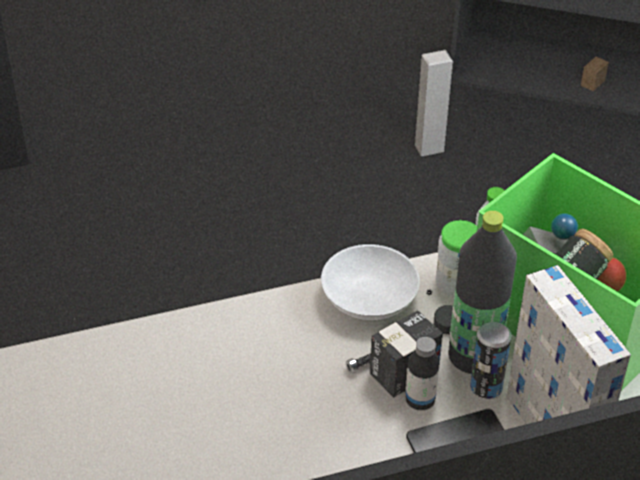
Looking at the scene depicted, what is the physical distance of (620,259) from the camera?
2.241 m

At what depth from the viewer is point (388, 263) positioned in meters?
2.317

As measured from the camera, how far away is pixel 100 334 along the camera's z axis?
2224mm

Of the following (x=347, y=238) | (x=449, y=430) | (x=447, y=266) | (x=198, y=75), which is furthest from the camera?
(x=198, y=75)

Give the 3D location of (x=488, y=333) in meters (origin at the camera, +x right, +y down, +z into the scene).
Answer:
(0.261, 0.145, 2.054)

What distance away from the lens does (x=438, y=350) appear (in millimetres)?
2129

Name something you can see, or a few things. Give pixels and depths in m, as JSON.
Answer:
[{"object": "ball", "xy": [564, 226], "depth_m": 2.155}]

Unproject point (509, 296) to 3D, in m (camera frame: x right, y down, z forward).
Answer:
(0.296, 0.088, 2.072)

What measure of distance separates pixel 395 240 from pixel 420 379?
136.7cm

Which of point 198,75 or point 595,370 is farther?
point 198,75

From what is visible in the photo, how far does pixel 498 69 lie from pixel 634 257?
1.786 meters

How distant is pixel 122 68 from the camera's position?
392.6cm

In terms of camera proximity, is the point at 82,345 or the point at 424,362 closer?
the point at 424,362

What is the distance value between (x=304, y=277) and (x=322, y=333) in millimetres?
1084

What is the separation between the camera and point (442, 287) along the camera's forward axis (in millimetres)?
2288

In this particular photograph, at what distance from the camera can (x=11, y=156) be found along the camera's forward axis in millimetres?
3568

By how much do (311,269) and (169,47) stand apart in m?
1.034

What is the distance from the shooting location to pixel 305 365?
217.9cm
